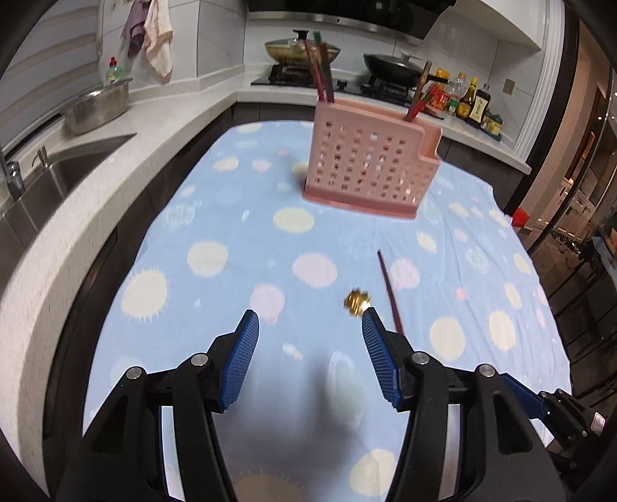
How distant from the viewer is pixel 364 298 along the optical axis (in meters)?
0.231

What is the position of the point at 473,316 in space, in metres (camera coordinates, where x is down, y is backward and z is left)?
(0.083, -0.242, -0.210)

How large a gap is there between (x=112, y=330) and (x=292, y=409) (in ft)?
0.652

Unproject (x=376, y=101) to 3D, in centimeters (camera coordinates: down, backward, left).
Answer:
(-53.1, -70.3, -24.2)

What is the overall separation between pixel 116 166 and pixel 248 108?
1.780 feet

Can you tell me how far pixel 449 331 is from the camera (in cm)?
22.6

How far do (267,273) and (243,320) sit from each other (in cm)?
14.1

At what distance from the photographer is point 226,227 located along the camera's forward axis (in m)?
0.286

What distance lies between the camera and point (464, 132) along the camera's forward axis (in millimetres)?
705

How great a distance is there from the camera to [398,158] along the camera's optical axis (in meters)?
0.276

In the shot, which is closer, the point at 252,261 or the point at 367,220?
the point at 252,261

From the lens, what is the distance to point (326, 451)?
0.140m

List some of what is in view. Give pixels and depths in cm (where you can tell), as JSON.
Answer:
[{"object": "sink", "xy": [62, 174]}, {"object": "gold spoon", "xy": [357, 302], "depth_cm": 22.9}, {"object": "chopstick", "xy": [390, 294], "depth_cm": 25.1}, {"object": "steel bowl", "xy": [98, 106]}]

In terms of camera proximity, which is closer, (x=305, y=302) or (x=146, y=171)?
(x=305, y=302)

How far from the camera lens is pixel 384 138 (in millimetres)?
258

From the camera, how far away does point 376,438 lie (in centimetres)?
14.9

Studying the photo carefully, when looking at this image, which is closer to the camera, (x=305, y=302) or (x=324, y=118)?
(x=305, y=302)

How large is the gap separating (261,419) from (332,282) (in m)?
0.156
